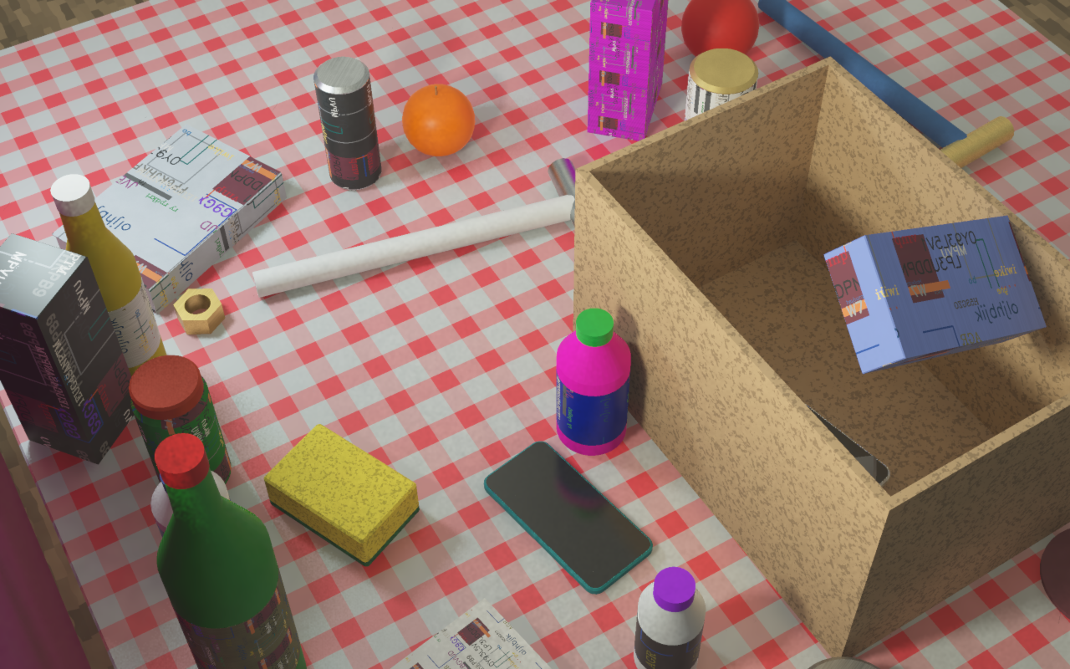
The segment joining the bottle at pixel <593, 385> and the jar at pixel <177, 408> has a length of 0.33m.
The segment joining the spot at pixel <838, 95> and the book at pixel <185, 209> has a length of 0.62m.
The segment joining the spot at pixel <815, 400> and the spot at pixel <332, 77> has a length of 0.54m.
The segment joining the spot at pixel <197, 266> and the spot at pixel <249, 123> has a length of 0.22m.
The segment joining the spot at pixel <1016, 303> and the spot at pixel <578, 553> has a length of 0.39m.
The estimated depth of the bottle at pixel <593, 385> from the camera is 1.16m.
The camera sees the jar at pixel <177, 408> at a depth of 1.12m.
